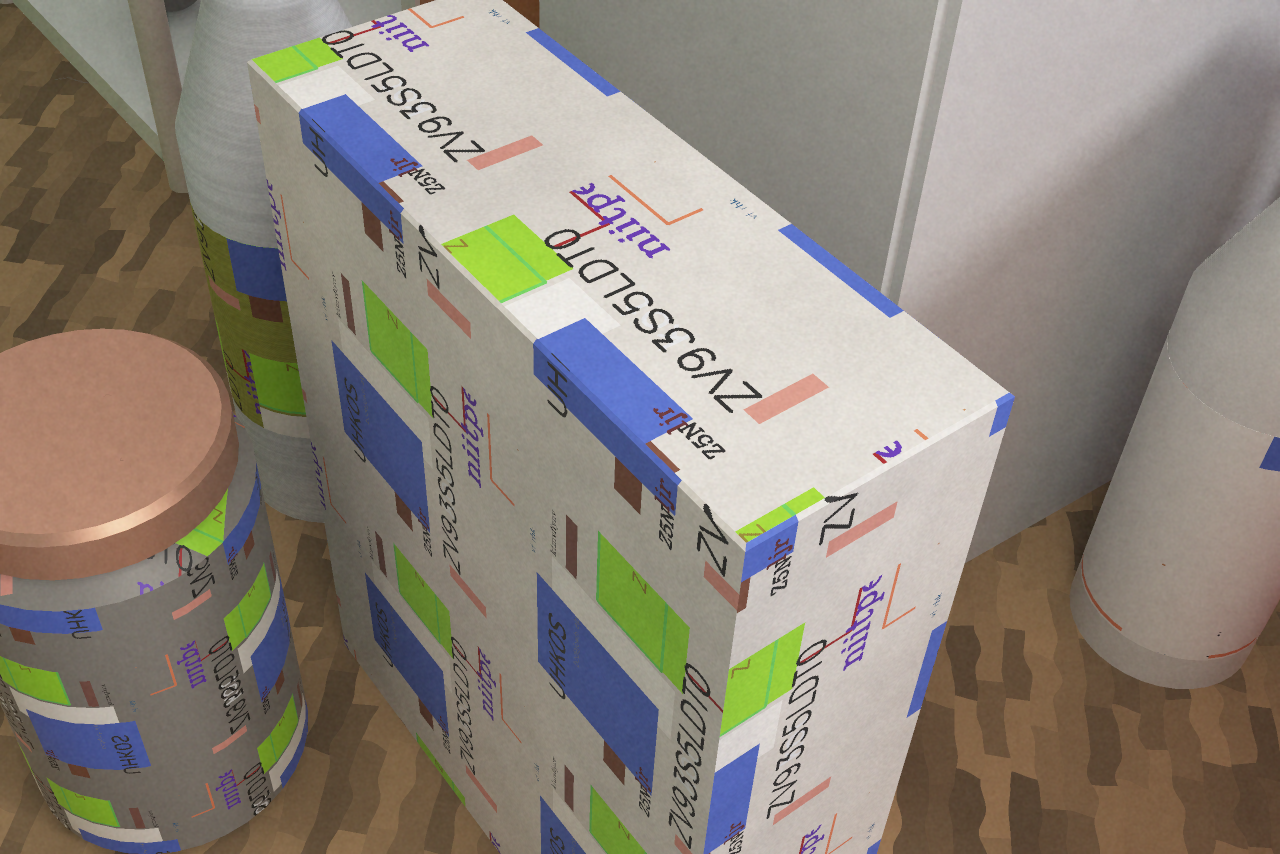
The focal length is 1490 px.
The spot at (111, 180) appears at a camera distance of 24.4 in.
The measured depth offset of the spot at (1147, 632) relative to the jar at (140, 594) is 4.6 in.
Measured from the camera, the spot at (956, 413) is 9.6 in away.
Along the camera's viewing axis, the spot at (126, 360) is 13.9 in out.
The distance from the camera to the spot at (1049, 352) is 17.0 in.
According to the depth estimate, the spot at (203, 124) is 15.5 in from the camera.
